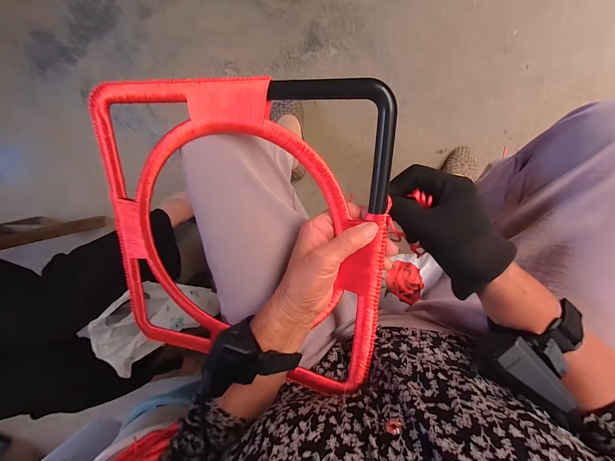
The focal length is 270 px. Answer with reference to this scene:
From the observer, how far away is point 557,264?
289 millimetres

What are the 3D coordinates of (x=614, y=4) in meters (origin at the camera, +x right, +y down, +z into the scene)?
(0.767, -0.564, 0.670)

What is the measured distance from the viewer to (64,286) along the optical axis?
0.595m

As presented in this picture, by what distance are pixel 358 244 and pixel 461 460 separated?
162 mm

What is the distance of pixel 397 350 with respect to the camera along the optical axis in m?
0.273

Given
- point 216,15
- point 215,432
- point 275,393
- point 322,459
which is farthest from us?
point 216,15

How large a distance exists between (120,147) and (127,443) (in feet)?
2.770

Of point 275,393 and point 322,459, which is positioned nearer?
point 322,459

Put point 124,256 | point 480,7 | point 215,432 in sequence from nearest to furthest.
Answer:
1. point 215,432
2. point 124,256
3. point 480,7

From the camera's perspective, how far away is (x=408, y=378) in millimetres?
243

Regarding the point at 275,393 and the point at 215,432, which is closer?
the point at 215,432

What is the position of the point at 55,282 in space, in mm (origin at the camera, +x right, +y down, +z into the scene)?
(-542, 113, 577)

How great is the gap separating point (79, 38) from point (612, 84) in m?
1.536

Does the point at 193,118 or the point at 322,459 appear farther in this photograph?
the point at 193,118

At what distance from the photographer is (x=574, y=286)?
281mm

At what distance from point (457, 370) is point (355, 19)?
2.840ft

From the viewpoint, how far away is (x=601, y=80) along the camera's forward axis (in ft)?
2.268

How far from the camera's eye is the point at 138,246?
0.356 metres

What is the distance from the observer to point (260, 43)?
0.782 meters

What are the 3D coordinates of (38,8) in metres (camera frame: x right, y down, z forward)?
(-0.832, -0.686, 0.829)

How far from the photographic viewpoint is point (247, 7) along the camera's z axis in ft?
2.534

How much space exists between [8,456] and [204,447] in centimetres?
148.9

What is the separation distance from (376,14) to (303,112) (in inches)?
12.79
